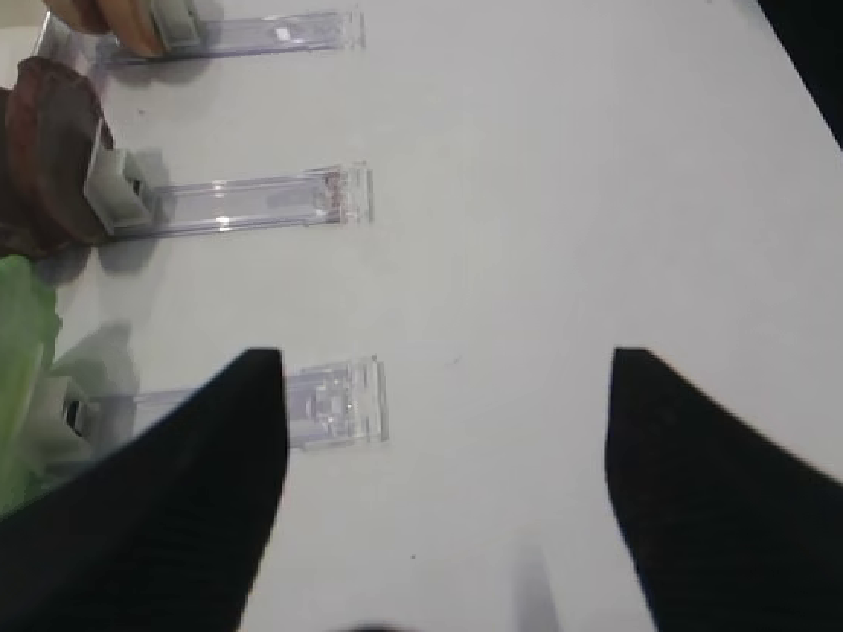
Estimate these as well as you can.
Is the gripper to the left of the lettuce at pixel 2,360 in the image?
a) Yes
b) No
b) No
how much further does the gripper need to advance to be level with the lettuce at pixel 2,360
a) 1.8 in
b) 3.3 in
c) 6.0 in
c) 6.0 in
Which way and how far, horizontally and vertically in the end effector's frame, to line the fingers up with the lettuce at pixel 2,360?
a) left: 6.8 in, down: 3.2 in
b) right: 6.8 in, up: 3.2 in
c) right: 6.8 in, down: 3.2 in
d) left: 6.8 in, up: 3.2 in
a) left: 6.8 in, down: 3.2 in
